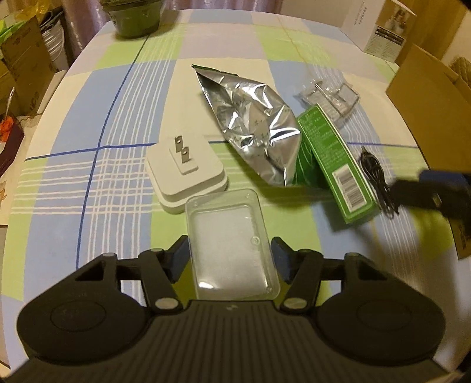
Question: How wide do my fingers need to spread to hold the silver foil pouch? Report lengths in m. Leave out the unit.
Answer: 0.068

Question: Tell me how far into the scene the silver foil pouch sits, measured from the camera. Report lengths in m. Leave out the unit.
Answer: 0.196

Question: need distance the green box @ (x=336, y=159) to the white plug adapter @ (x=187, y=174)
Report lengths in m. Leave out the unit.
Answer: 0.126

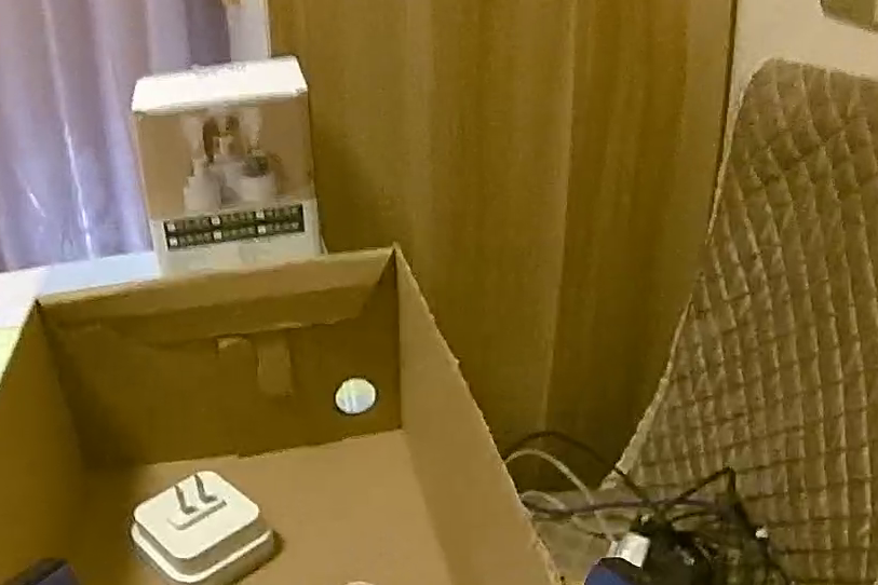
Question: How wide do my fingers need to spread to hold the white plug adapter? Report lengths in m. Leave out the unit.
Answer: 0.066

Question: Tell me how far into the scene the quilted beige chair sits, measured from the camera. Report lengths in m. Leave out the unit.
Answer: 0.575

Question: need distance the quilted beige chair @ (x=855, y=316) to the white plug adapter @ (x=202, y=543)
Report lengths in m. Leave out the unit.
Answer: 0.555

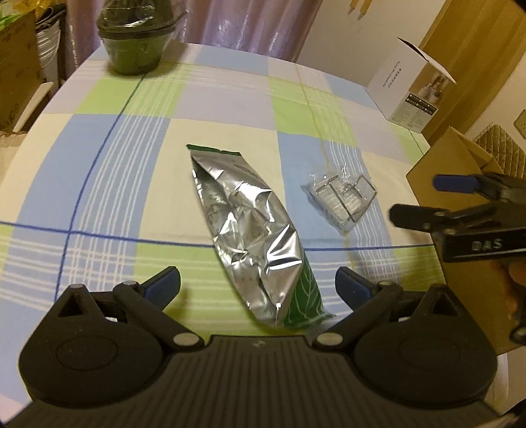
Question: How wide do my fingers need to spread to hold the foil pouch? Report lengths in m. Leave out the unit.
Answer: 0.068

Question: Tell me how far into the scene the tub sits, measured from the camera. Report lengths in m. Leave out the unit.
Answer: 0.259

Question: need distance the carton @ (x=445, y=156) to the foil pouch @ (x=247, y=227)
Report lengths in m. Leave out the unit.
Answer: 0.328

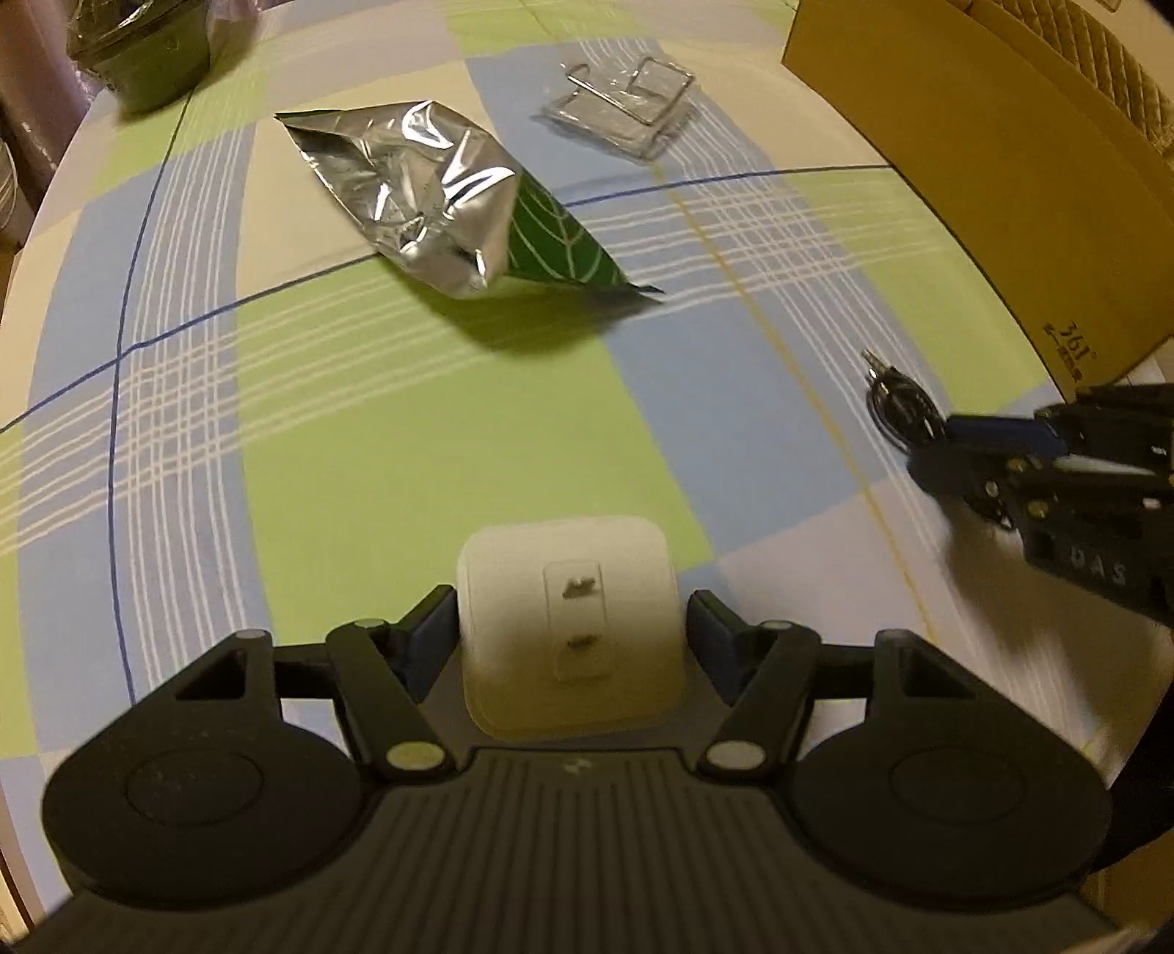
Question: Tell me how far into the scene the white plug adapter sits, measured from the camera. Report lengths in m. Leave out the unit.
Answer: 0.133

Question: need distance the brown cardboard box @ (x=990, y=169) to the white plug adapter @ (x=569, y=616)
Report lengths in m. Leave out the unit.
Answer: 0.327

